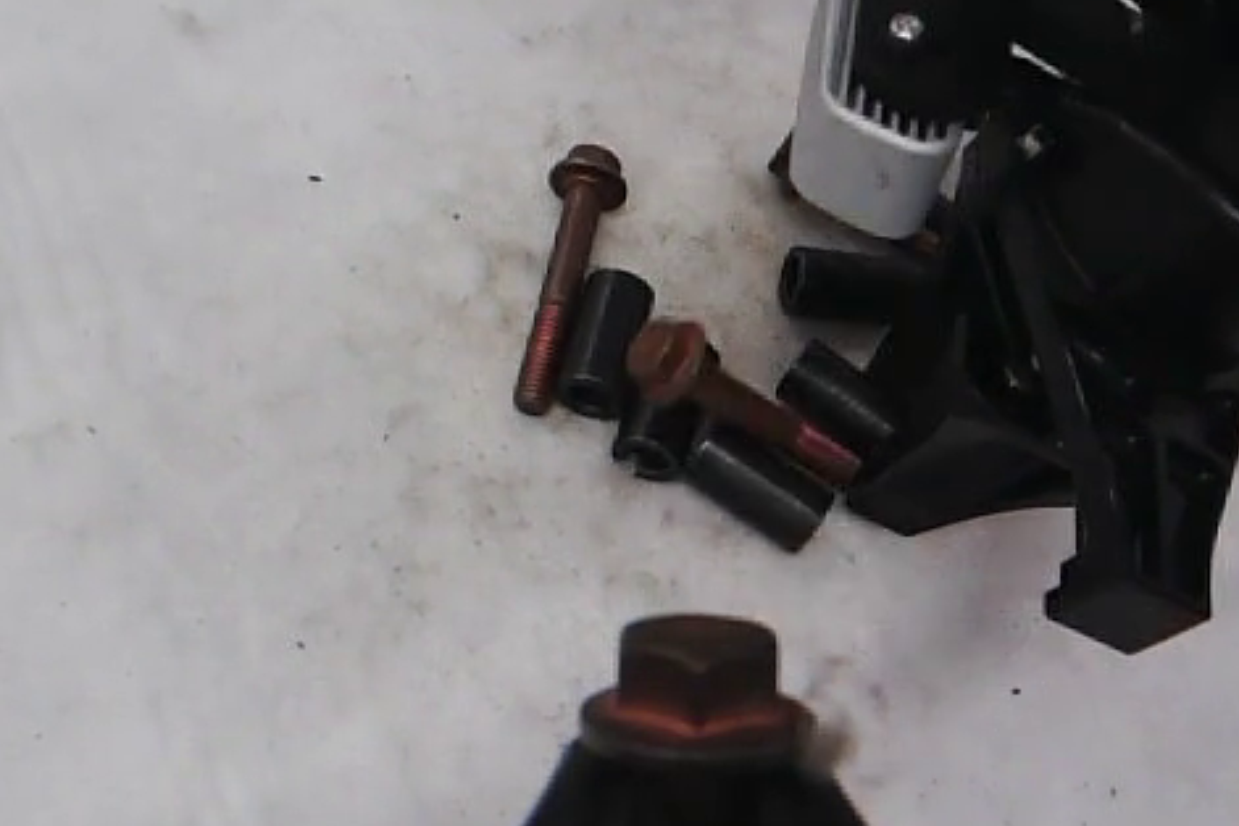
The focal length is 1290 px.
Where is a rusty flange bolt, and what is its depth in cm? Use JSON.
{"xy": [714, 680], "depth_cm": 10.6}
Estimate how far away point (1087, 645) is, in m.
0.326
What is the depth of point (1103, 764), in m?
0.312
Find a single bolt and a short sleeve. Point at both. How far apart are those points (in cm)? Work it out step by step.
Single bolt: pixel (572, 272), depth: about 32.3 cm
Short sleeve: pixel (603, 343), depth: about 30.9 cm
Offset in the image plane: about 2.1 cm
Depth offset = 32.3 - 30.9 = 1.4 cm
Straight-line distance = sqrt(offset in the image plane^2 + depth offset^2) = sqrt(2.1^2 + 1.4^2) = 2.5 cm
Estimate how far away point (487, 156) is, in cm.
34.3
